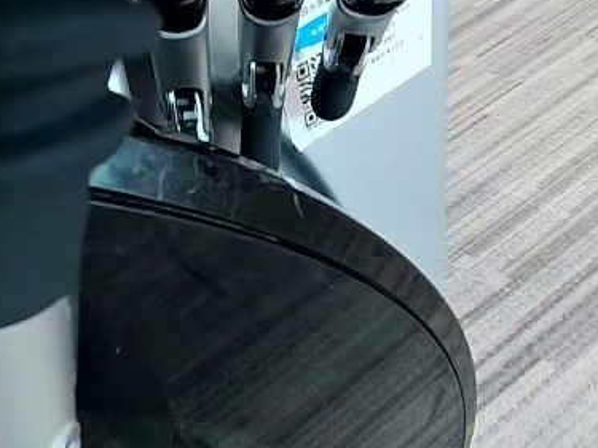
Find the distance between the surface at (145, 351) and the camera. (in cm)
Close to 14.3 cm.

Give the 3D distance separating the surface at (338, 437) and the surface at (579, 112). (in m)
approx 1.029 m

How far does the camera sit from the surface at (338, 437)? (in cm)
Depth: 22.3 cm.

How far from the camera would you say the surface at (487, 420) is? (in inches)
About 25.4 in.

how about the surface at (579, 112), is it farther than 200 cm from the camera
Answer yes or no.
No.

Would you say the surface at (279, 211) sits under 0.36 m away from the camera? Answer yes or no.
Yes.

